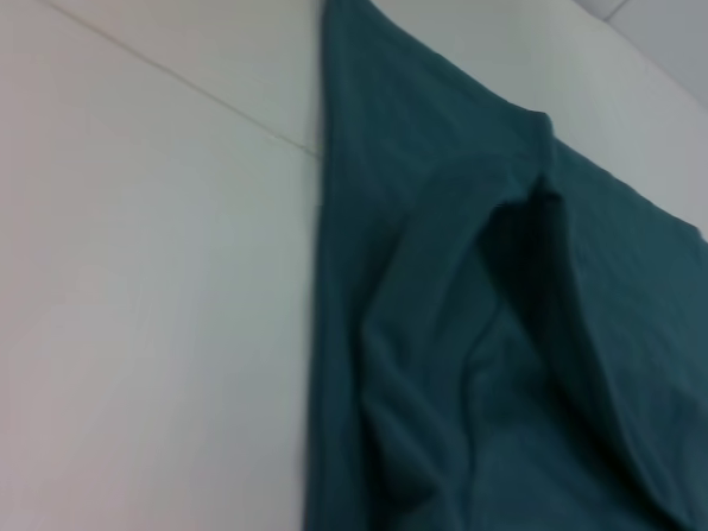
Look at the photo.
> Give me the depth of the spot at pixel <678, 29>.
91 centimetres
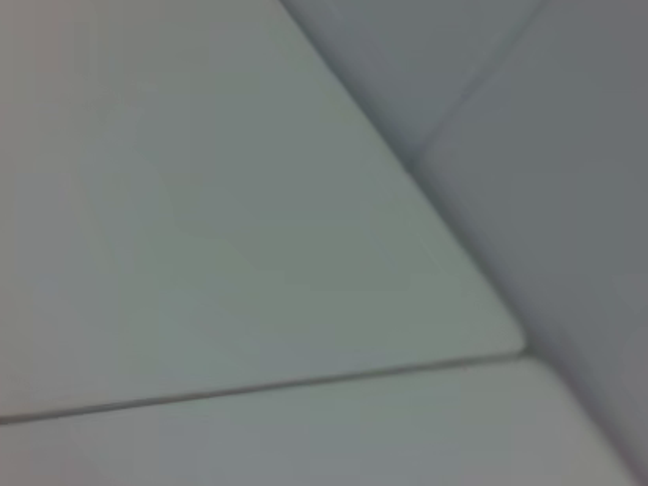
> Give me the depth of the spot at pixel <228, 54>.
77 centimetres
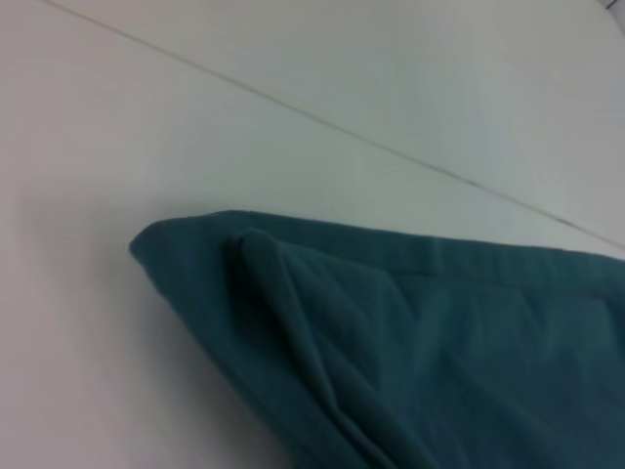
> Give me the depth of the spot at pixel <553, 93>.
62 centimetres
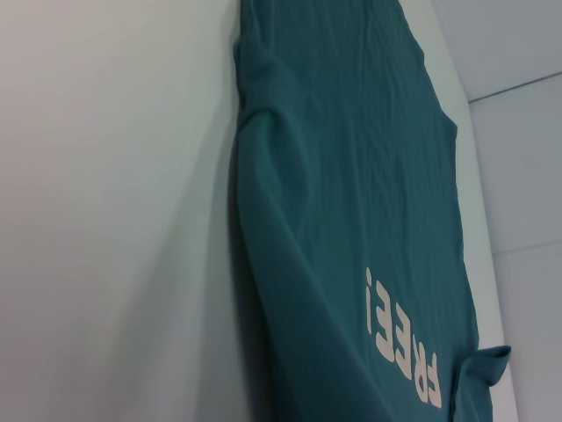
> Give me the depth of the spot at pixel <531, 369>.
90 centimetres
